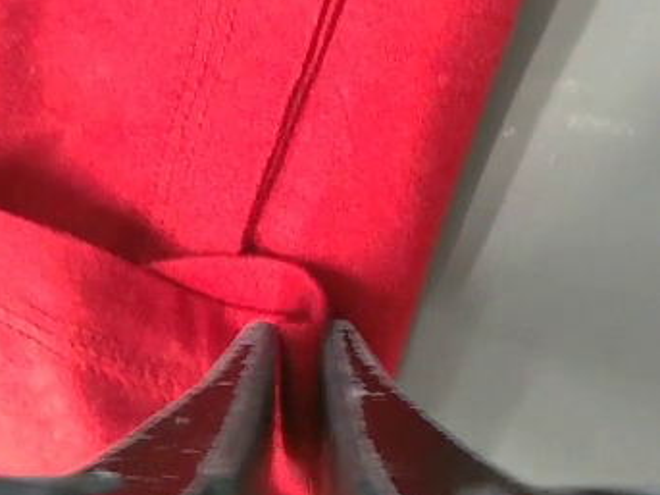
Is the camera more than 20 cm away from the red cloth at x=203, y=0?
No.
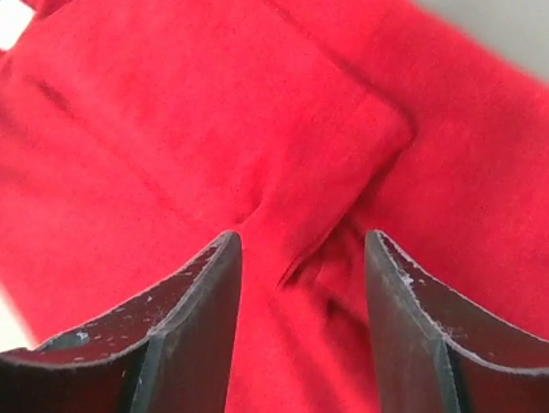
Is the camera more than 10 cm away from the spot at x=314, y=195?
Yes.
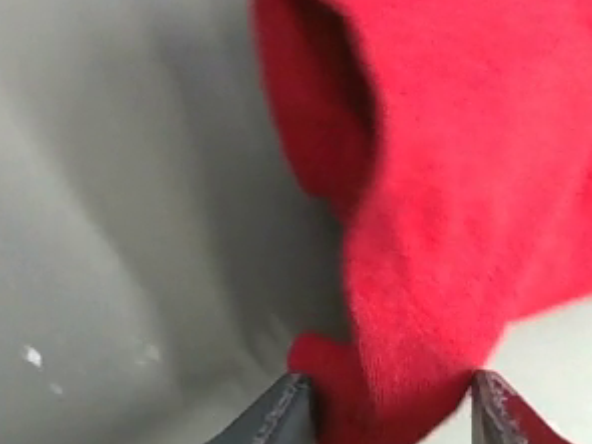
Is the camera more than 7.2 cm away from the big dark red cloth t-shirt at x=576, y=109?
Yes.
